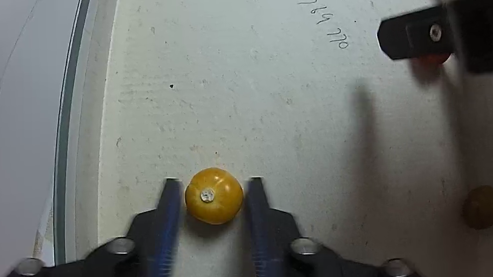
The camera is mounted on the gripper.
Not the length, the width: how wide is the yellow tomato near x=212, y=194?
2.2cm
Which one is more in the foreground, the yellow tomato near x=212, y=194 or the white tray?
The yellow tomato
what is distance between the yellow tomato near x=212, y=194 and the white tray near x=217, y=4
9.9cm
